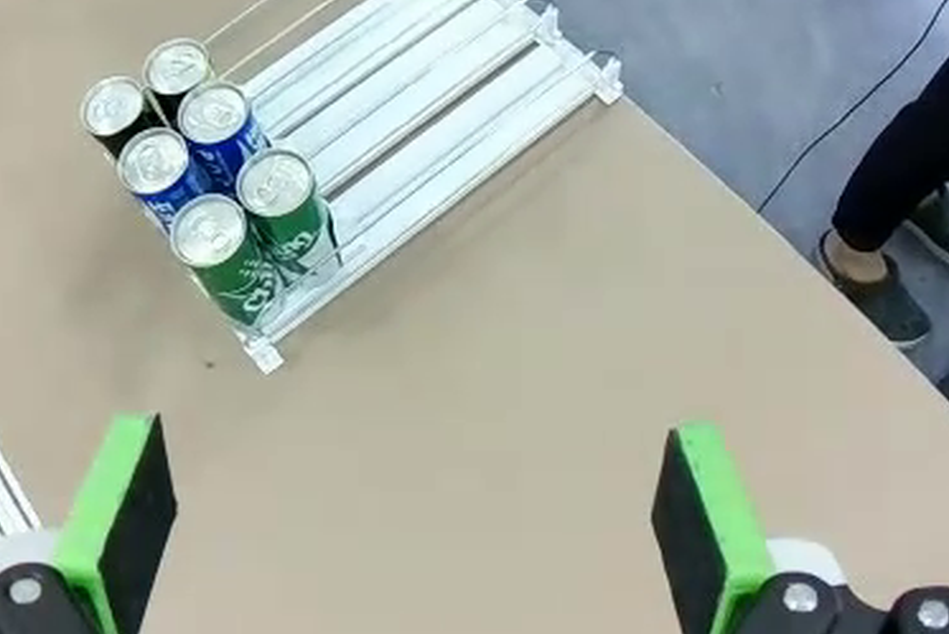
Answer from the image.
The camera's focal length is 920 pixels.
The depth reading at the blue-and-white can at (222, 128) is 0.628m.
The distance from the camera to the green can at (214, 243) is 0.589m.
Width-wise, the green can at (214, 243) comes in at 0.048m.
